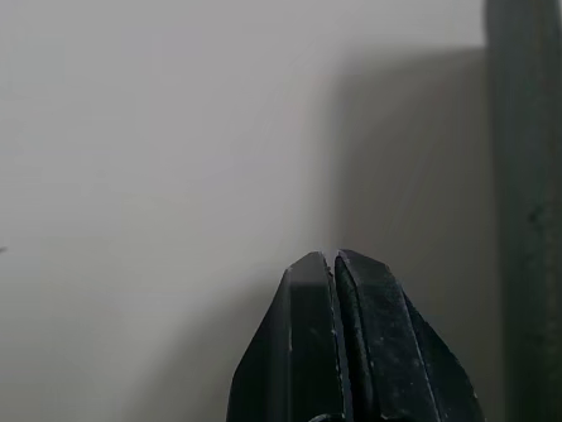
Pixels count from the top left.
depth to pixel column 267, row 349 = 2.7 inches
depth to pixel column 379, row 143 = 4.7 inches
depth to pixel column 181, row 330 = 4.0 inches
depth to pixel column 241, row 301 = 4.2 inches
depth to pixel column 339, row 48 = 5.2 inches
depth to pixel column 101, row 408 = 3.7 inches
